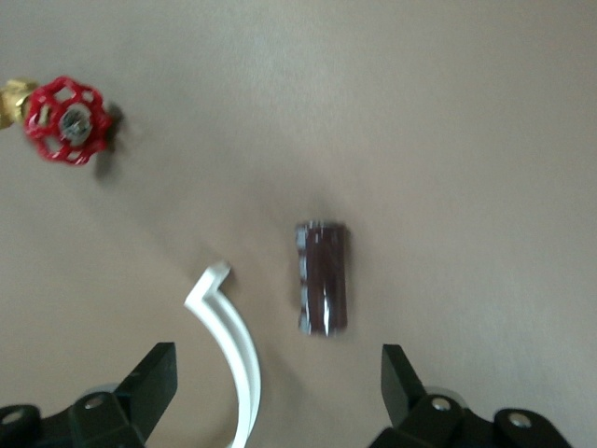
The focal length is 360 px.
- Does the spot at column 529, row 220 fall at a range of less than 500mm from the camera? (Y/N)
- Y
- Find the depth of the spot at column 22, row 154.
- about 252mm
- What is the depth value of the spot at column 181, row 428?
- about 251mm
